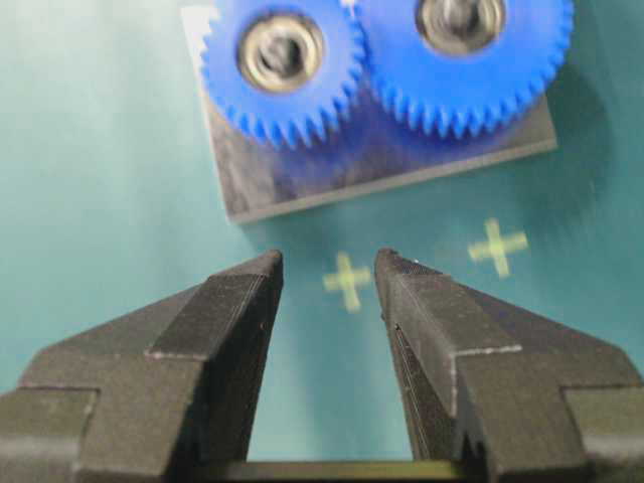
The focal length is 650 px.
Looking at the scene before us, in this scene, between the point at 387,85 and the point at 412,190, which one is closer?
the point at 387,85

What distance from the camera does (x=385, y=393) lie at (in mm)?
299

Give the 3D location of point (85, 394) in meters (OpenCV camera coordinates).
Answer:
(-0.029, 0.018, 0.081)

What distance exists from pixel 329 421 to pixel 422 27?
0.175m

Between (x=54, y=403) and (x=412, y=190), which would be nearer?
(x=54, y=403)

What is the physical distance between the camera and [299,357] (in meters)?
0.305

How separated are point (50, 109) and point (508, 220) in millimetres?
228

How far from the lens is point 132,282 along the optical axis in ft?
1.037

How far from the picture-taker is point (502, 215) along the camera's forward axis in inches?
11.71

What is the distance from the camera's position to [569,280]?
0.960 feet

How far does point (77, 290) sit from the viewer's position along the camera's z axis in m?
0.319

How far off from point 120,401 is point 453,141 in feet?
0.756

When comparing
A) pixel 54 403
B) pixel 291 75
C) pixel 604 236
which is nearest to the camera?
pixel 54 403

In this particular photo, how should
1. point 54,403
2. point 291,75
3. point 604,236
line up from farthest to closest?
point 604,236 → point 291,75 → point 54,403

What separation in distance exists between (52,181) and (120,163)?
0.036m

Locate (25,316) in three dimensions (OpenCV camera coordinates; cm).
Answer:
(-14.4, 3.2, 32.1)

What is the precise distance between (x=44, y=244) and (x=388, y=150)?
17.4 cm

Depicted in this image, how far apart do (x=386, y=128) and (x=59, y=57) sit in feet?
0.554

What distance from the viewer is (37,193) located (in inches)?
12.73

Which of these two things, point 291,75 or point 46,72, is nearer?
point 291,75

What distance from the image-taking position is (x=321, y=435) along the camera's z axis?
0.302 metres

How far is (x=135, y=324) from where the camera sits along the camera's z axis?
10.3cm

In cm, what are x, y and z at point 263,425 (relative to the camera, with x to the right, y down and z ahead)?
(-2.6, 8.1, 30.6)
